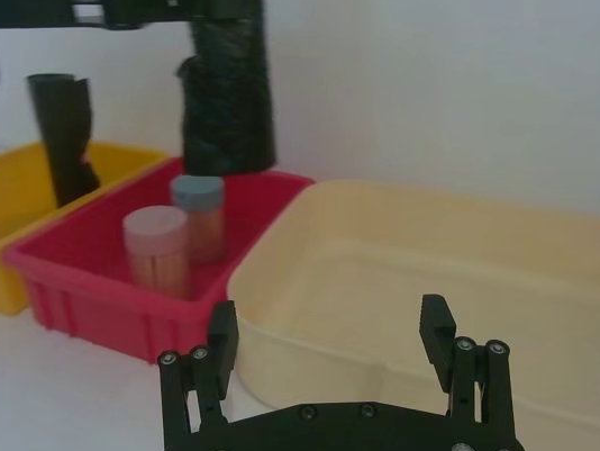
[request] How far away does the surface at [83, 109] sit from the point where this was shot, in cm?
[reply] 44.4 cm
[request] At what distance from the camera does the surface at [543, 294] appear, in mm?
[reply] 397 mm
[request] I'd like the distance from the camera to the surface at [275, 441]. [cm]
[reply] 10.7 cm
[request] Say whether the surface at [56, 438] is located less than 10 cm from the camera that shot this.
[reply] no
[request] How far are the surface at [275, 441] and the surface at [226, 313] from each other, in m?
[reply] 0.063 m
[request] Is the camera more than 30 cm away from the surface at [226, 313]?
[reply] no
